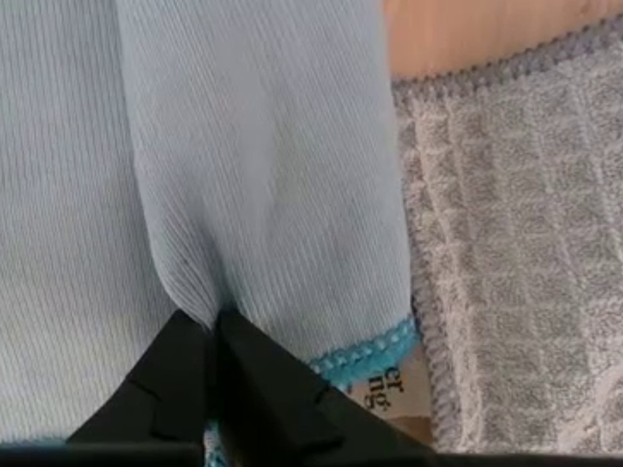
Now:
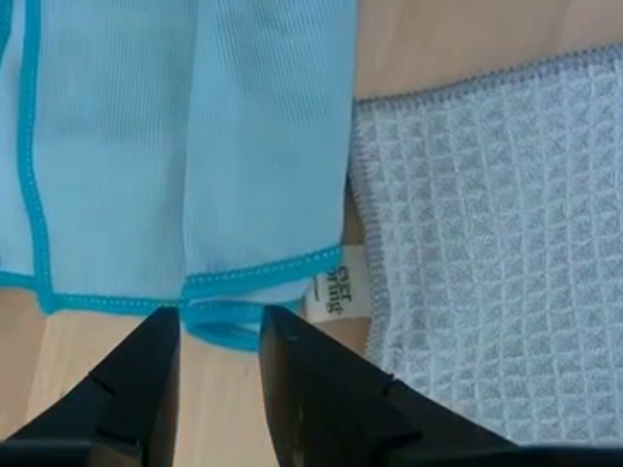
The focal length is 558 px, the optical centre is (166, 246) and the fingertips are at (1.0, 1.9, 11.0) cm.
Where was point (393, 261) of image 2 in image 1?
[459, 336]
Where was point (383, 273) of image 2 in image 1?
[448, 358]
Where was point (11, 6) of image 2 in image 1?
out of view
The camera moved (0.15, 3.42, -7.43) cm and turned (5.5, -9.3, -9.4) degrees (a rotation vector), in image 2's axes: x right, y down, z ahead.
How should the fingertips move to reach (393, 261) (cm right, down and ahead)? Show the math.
In image 1: (459, 336)
Lens distortion: small
Without the rotation = (459, 336) rotated by (-5.5, 9.3, 9.4) degrees = (569, 466)
Disparity in y = 466 − 261 = 205 px
Pixels from centre = 466 − 246 = 220 px
Depth = (focal length × move down − pixels from centre × move ahead) / disparity = (558 × 3.42 − 220 × (-7.43)) / 205 = (1908.36 − (-1634.6)) / 205 = 3542.96 / 205 = 17.3 cm
Right of the camera = (x − centre x) × depth / focal length = (393 − 166) × 17.3 / 558 = 7.0 cm
Down from the camera = (y − centre y) × depth / focal length = (261 − 246) × 17.3 / 558 = 0.5 cm
From the fingertips = (right, down, depth) − fingertips = (7.0, 0.5, 17.3) − (1.0, 1.9, 11.0) = (6.0, -1.4, 6.3) cm
Would the fingertips close on that exact spot? no
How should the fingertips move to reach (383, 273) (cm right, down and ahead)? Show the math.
In image 1: (448, 358)
Lens distortion: small
Without the rotation = (448, 358) rotated by (-5.5, 9.3, 9.4) degrees = (553, 489)
Disparity in y = 489 − 273 = 216 px
Pixels from centre = 489 − 246 = 243 px
Depth = (focal length × move down − pixels from centre × move ahead) / disparity = (558 × 3.42 − 243 × (-7.43)) / 216 = (1908.36 − (-1805.49)) / 216 = 3713.85 / 216 = 17.2 cm
Right of the camera = (x − centre x) × depth / focal length = (383 − 166) × 17.2 / 558 = 6.7 cm
Down from the camera = (y − centre y) × depth / focal length = (273 − 246) × 17.2 / 558 = 0.8 cm
From the fingertips = (right, down, depth) − fingertips = (6.7, 0.8, 17.2) − (1.0, 1.9, 11.0) = (5.7, -1.1, 6.2) cm
Would the fingertips close on that exact spot? no
